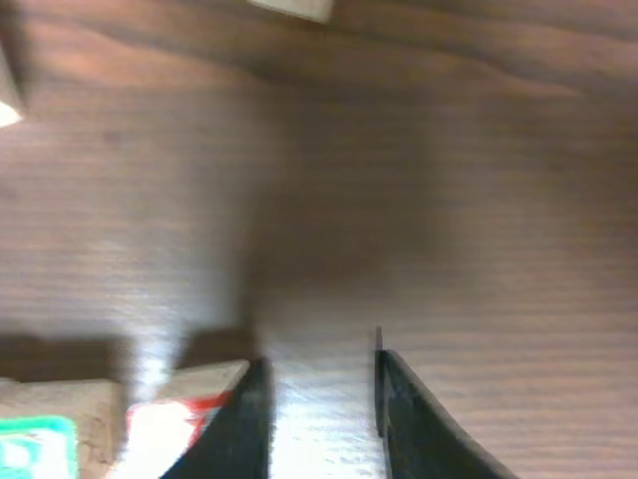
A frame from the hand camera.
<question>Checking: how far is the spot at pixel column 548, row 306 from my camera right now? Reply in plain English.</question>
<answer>The camera is separated from the spot at pixel column 548, row 306 by 15.0 cm.</answer>
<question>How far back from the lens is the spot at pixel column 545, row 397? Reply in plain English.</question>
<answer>The estimated depth of the spot at pixel column 545, row 397 from the camera is 14.9 cm.</answer>
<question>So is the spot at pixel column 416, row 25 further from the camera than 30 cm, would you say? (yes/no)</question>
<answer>no</answer>
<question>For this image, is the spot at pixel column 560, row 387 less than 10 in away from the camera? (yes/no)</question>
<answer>yes</answer>
